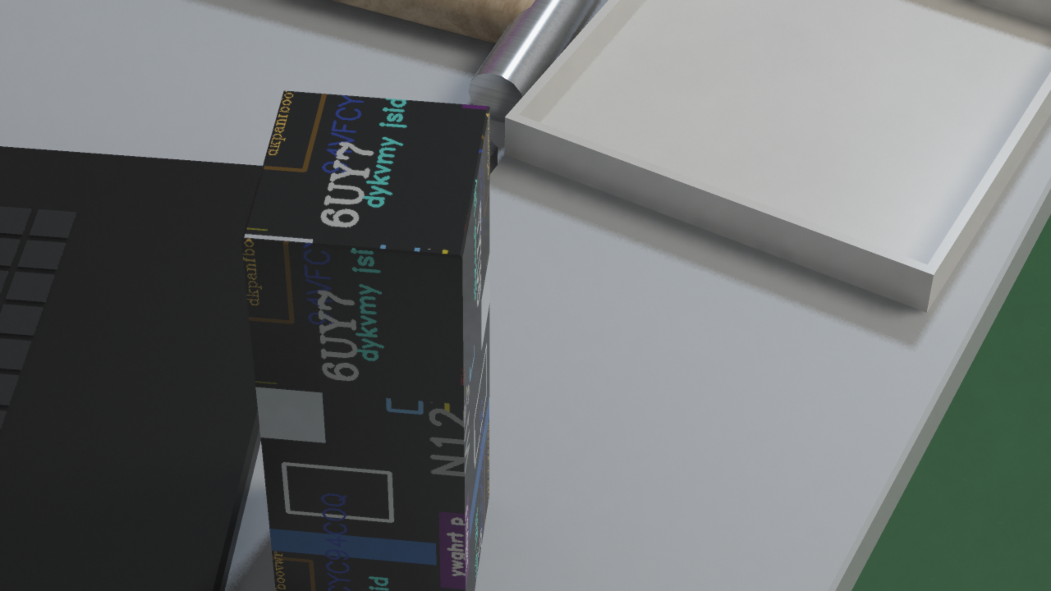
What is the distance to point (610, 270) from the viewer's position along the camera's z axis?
0.98 meters

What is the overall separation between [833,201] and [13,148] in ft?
1.16

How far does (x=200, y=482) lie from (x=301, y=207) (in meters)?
0.19

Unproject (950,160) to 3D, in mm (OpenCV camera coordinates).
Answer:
(185, -59, 1031)

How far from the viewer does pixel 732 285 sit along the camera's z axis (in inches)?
38.47

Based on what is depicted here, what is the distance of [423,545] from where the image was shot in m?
0.80

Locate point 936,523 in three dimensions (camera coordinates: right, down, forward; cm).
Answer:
(35.0, 19.4, 201.4)

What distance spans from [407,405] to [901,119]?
37.6 cm

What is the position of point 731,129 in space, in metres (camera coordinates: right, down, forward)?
(0.091, -0.073, 1.044)

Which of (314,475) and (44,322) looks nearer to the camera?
(314,475)

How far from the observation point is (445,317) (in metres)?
0.73

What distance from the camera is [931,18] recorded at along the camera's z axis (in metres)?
1.10

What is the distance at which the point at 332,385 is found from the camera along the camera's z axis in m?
0.75

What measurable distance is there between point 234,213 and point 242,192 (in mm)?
13

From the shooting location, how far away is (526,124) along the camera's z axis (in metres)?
1.02

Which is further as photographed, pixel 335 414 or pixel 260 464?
pixel 260 464

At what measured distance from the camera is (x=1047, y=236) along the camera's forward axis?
89.56 inches

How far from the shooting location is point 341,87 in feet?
3.50

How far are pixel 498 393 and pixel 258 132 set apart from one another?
19.0 centimetres

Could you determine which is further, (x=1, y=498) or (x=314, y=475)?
(x=1, y=498)

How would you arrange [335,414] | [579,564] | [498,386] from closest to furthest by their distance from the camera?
[335,414], [579,564], [498,386]

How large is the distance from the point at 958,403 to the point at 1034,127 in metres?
1.11

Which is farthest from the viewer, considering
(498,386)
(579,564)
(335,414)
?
(498,386)
